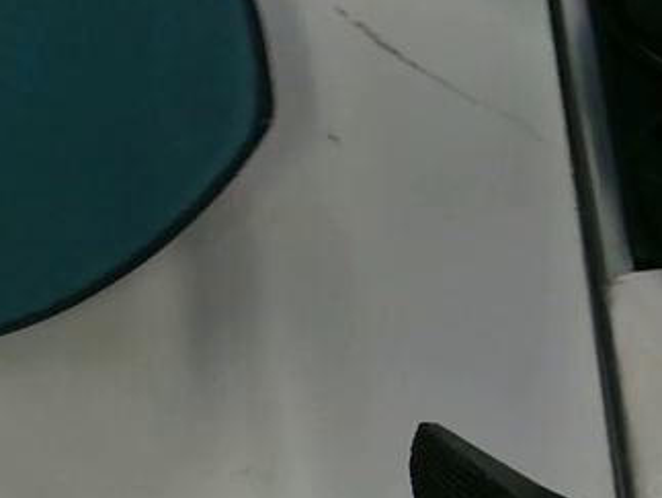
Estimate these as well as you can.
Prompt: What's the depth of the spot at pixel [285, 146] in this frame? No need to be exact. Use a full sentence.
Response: From the viewpoint of this photo, the spot at pixel [285, 146] is 32 cm away.

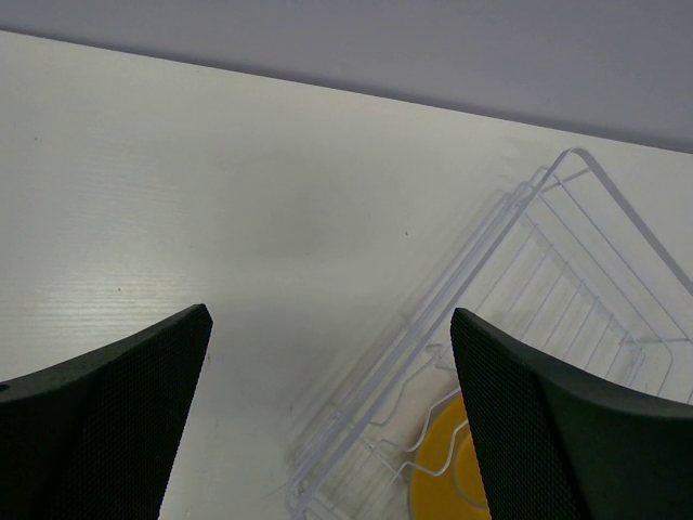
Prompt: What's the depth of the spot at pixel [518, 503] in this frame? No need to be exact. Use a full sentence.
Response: From the viewpoint of this photo, the spot at pixel [518, 503] is 9 cm away.

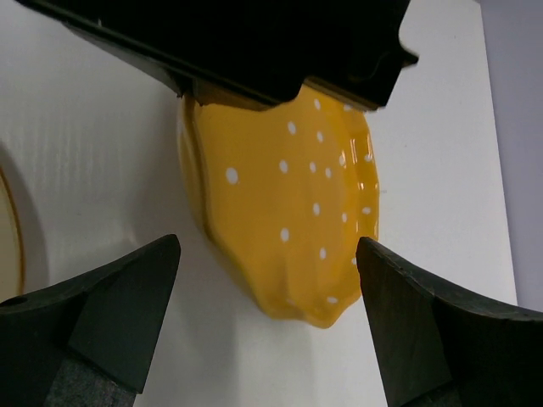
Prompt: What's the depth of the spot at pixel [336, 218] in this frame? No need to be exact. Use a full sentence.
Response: From the viewpoint of this photo, the spot at pixel [336, 218] is 25 cm away.

